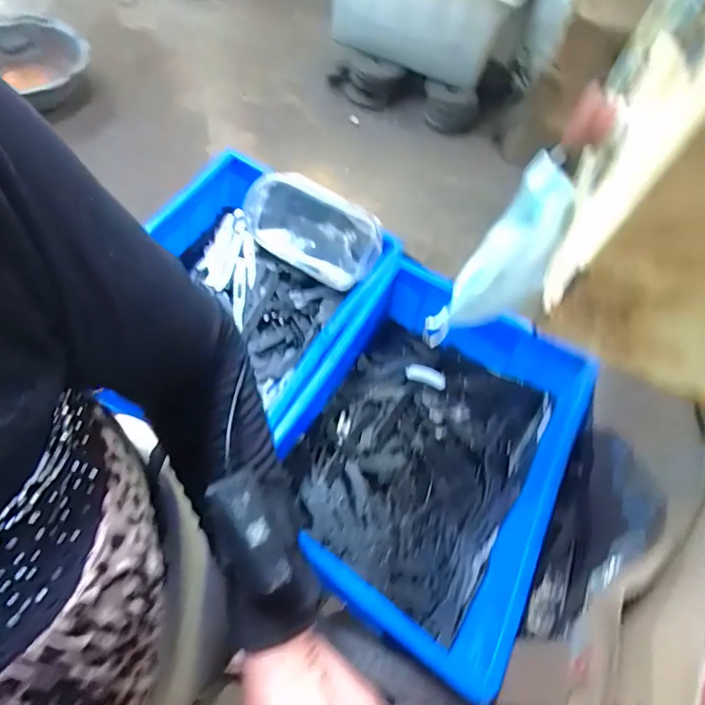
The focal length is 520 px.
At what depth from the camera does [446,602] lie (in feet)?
1.970

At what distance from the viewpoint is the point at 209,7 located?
2148mm

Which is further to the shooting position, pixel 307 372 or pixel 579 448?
pixel 579 448

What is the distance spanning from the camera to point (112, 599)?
0.694 feet

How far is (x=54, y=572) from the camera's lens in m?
0.197

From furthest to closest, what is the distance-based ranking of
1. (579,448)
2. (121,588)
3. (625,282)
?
1. (579,448)
2. (625,282)
3. (121,588)

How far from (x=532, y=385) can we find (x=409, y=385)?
0.169 metres

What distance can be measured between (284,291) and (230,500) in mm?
497

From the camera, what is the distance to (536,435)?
0.693 m

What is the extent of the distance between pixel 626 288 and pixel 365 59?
2.018 metres

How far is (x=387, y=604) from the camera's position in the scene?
485 mm

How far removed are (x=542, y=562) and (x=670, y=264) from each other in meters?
0.449

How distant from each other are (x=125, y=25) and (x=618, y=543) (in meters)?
2.749

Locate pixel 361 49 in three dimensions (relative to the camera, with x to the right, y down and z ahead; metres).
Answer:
(0.033, -1.164, 1.959)

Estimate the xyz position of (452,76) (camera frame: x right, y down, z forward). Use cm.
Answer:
(36.6, -102.1, 191.1)

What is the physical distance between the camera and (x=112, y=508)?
22.6 cm

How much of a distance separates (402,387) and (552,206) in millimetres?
362

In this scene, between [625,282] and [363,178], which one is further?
[363,178]

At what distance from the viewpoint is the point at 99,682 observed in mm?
199

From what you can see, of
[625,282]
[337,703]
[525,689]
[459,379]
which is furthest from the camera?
[459,379]

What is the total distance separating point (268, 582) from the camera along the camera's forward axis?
12.13 inches

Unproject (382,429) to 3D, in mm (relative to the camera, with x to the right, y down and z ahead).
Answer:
(39, 103, 698)

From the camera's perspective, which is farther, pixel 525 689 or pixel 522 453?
pixel 522 453
